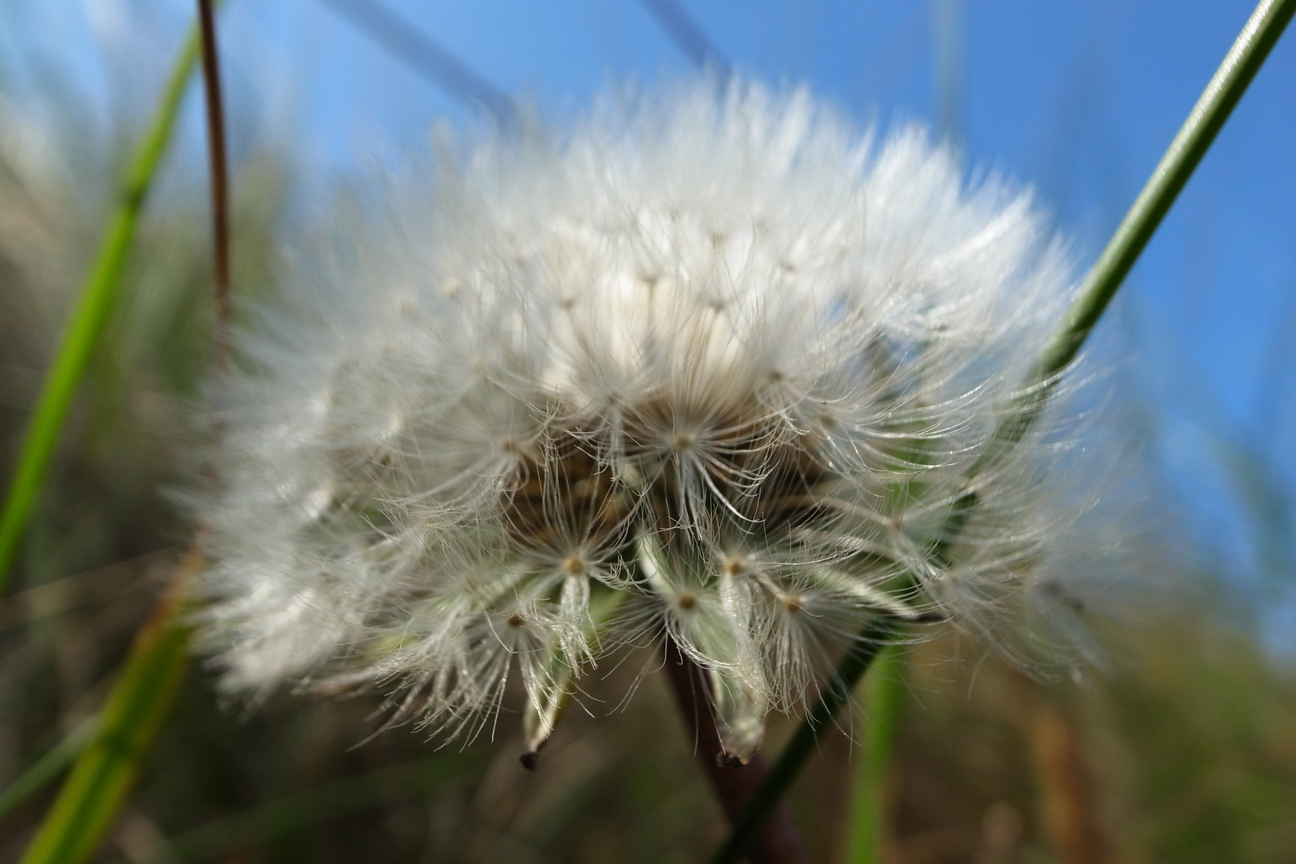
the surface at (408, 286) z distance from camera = 5.5 centimetres
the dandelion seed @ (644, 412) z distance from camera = 4.8 centimetres
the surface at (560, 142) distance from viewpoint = 5.9 centimetres
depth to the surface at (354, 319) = 5.6 centimetres
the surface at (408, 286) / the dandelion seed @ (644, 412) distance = 1.5 centimetres
